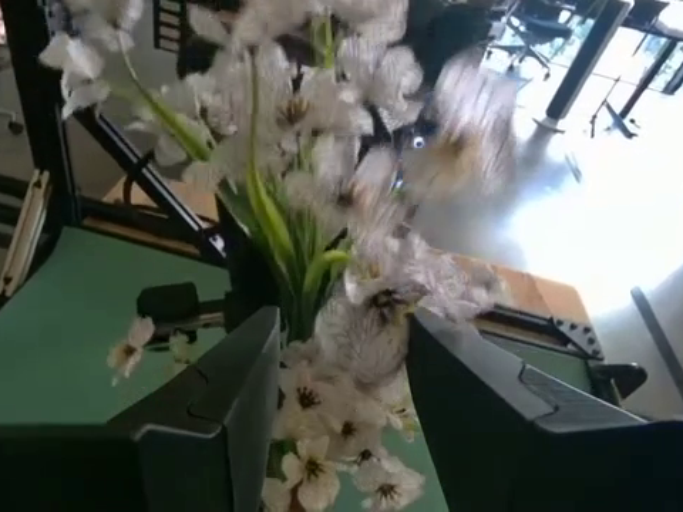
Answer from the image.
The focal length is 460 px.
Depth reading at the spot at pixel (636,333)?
That's 2.12 m.
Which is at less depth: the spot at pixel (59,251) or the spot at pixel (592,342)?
Pretty sure it's the spot at pixel (59,251).
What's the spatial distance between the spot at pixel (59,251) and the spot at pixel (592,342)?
About 0.73 m.
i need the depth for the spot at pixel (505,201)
Close to 2.77 m.
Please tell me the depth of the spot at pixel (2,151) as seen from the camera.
Depth: 1.93 m.
